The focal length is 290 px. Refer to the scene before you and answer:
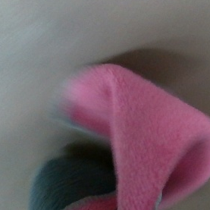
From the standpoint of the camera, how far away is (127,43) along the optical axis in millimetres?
160

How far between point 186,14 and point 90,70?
0.208 feet

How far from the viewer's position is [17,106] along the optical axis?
199 mm

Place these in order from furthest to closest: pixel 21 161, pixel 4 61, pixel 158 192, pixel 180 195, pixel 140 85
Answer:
pixel 21 161 > pixel 4 61 > pixel 180 195 > pixel 140 85 > pixel 158 192

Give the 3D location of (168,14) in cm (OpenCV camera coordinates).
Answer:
(3.3, -4.7, 14.7)

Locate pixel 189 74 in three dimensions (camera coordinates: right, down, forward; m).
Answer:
(0.047, -0.017, 0.157)

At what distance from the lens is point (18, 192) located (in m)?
0.236

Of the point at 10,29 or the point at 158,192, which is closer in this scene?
the point at 158,192

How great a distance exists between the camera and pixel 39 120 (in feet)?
0.654

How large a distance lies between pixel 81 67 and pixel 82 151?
0.059 metres

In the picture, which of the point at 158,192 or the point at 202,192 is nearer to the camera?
the point at 158,192

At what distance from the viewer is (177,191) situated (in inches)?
6.11

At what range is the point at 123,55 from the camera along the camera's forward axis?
16.3 cm

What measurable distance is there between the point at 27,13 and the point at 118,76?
0.217 feet

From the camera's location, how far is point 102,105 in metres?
0.164

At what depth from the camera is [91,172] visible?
18.8cm

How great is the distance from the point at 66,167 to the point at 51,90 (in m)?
0.051
